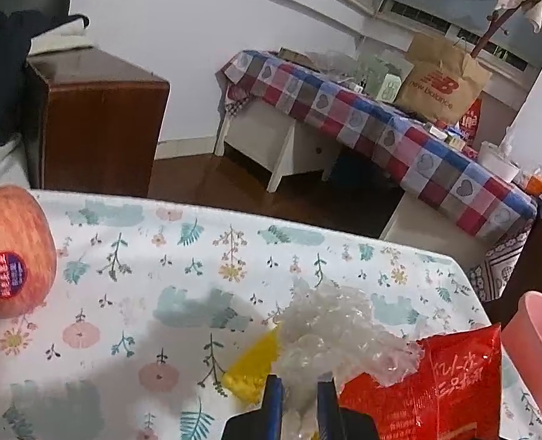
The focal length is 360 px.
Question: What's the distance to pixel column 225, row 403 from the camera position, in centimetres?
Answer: 18.3

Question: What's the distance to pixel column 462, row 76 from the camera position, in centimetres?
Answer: 124.2

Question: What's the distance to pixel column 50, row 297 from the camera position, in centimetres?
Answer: 20.3

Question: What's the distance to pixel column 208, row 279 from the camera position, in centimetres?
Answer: 26.4

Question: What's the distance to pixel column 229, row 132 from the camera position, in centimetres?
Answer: 165.2

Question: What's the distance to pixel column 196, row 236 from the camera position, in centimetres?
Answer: 29.0

